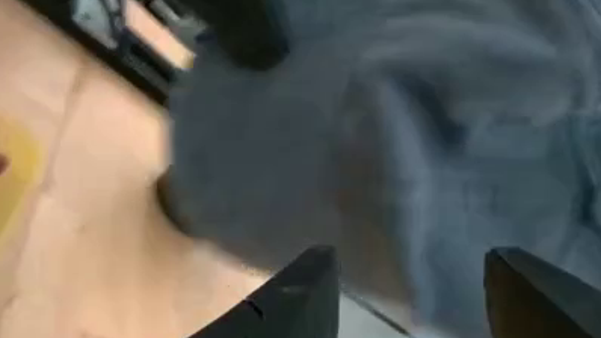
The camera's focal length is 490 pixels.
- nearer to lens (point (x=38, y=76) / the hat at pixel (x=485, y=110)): hat at pixel (x=485, y=110)
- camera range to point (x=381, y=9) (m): 0.161
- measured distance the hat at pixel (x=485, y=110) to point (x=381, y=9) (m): 0.049
